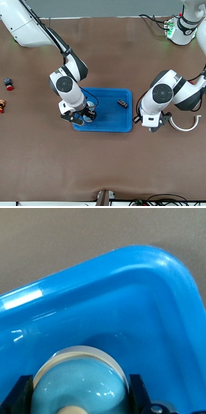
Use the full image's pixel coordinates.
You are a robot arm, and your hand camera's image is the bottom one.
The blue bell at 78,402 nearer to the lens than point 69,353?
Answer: yep
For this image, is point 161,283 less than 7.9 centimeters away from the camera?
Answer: nope
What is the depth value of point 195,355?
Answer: 15.1 centimeters
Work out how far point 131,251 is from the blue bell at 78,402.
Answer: 8.9 centimeters
